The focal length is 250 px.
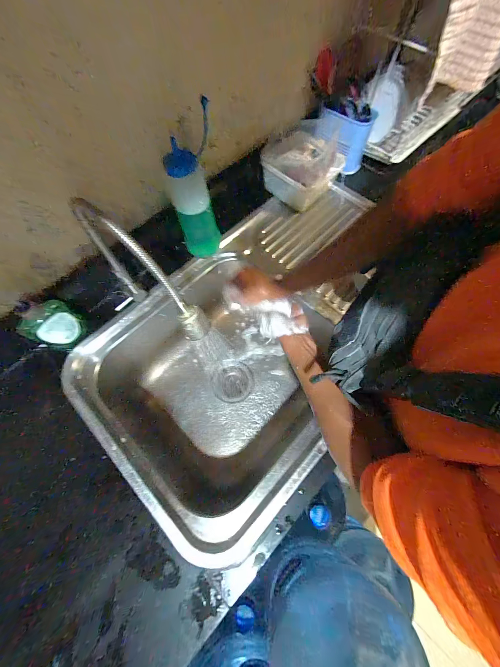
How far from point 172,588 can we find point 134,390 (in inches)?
15.64

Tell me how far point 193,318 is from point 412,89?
81.4cm

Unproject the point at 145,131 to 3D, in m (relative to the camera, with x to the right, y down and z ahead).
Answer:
(-0.190, -0.367, 0.459)

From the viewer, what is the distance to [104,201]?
0.470 meters

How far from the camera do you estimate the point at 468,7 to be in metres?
0.441

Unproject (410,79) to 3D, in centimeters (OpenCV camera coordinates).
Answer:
(39.8, -63.0, 62.6)

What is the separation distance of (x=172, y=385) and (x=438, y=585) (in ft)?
2.036

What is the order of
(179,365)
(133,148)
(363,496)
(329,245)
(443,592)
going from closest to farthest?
1. (443,592)
2. (363,496)
3. (133,148)
4. (329,245)
5. (179,365)

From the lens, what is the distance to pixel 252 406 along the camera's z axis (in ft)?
2.222

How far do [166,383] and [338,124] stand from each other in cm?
80.7

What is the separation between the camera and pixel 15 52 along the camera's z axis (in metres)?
0.286

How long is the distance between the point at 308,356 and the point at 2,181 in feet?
1.619

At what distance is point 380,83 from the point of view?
2.102 feet

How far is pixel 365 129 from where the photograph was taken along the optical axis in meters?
0.658

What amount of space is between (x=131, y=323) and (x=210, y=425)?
1.052 feet

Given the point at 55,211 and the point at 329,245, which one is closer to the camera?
the point at 55,211

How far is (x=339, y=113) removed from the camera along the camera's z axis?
63.0 centimetres

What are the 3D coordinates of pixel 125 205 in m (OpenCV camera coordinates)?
(-0.248, -0.254, 0.502)

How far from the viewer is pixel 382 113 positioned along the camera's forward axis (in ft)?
2.234

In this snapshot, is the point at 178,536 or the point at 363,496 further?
the point at 178,536

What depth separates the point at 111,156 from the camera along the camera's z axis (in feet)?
1.448

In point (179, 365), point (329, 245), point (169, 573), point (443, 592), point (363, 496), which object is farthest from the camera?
point (179, 365)

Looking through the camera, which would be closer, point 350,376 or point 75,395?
point 350,376
